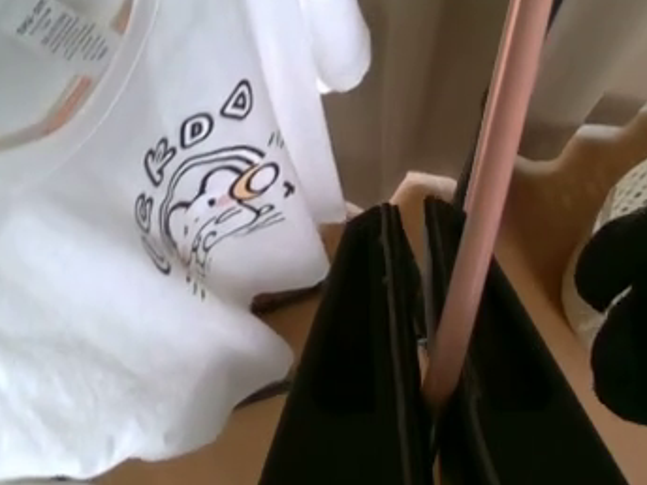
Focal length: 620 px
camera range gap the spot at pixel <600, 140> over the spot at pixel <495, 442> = 128 centimeters
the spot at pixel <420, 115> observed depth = 108 centimeters
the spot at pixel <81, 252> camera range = 36 centimeters
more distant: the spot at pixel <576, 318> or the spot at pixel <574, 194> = The spot at pixel <574, 194>
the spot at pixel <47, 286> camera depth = 34 centimeters
